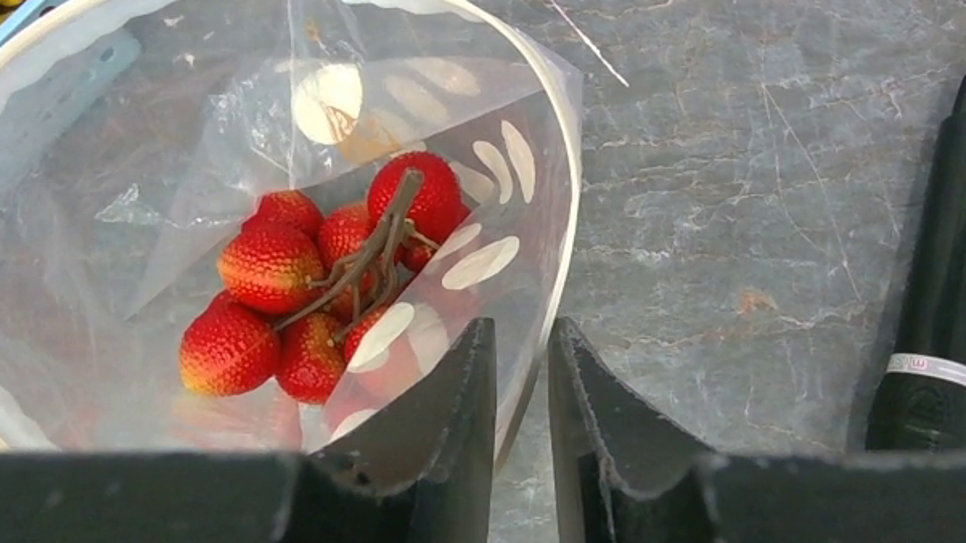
Estimate how much forward motion is left before the fingertips come level with the black marker. About 6.0 centimeters.
What side-to-side motion aligns the claw with the black marker? Probably 18.3 centimeters right.
